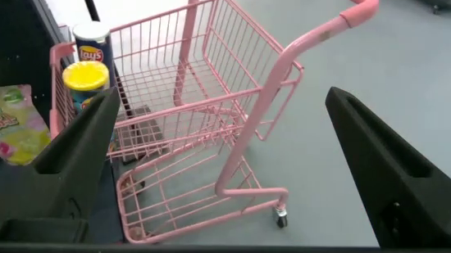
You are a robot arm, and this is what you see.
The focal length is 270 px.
Tell me how far into the scene the yellow lid sits, measured from the camera. Use centimeters. It's about 42.0 cm away.
Does the yellow lid measure less than 10 cm from side to side? Return a boolean. true
